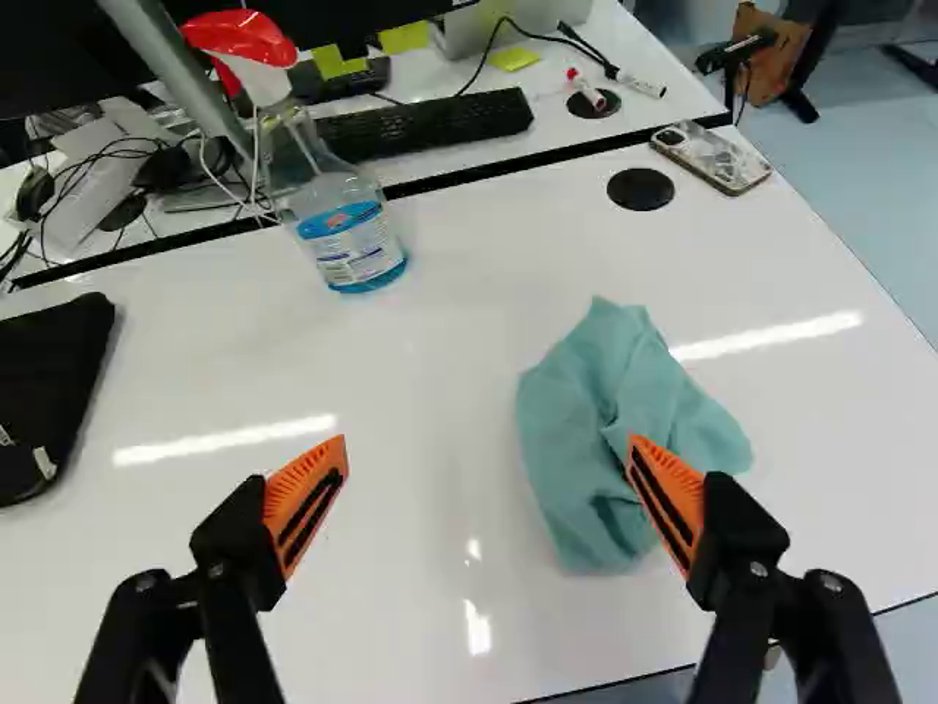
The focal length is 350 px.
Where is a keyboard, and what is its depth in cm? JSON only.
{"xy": [392, 131], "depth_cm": 56.1}
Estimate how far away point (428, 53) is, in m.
0.74
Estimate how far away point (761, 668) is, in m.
0.08
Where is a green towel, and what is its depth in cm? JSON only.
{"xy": [610, 382], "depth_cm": 31.7}
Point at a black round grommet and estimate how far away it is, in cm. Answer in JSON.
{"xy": [636, 189], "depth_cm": 48.7}
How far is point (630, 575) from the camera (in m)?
0.27
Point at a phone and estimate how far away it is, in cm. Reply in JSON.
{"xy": [730, 167], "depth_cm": 47.7}
